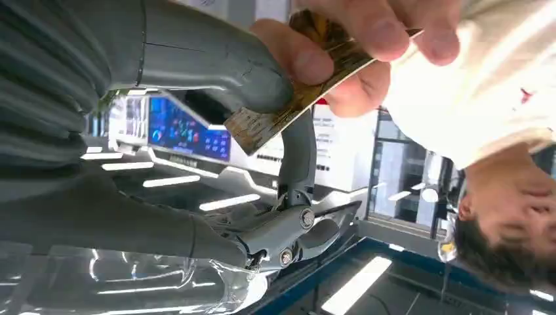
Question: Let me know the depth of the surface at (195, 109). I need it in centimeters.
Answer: 101.8

